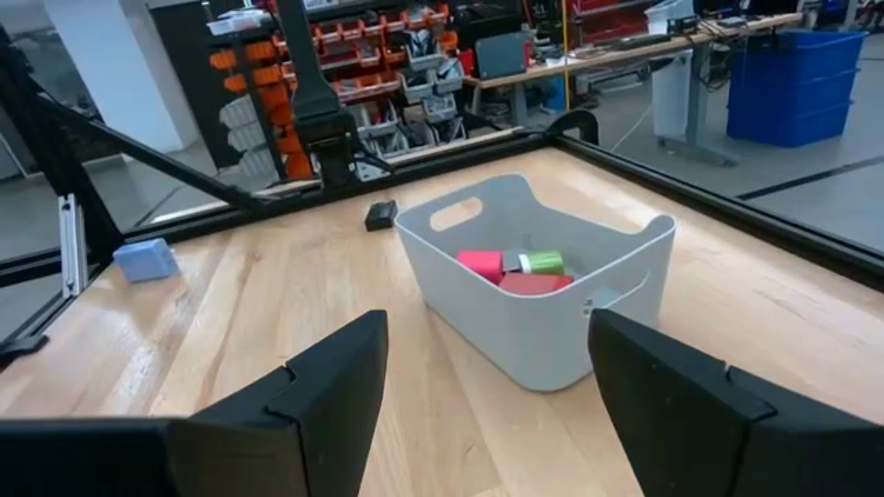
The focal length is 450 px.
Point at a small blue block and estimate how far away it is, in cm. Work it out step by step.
Pixel: (145, 260)
Endpoints: (119, 266), (172, 256)
Span in pixels = sqrt((172 - 119)^2 + (266 - 256)^2) = 54 px
Real span ≈ 6.5 cm
Distance = focal length * real span / span in pixels = 450 * 6.5 / 54 = 54.2 cm
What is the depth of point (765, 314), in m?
0.314
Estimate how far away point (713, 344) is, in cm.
29.9
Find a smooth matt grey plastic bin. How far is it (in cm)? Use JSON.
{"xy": [526, 330], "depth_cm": 25.9}
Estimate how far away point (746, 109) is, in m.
2.960
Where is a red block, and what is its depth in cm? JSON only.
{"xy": [484, 261], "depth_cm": 38.9}
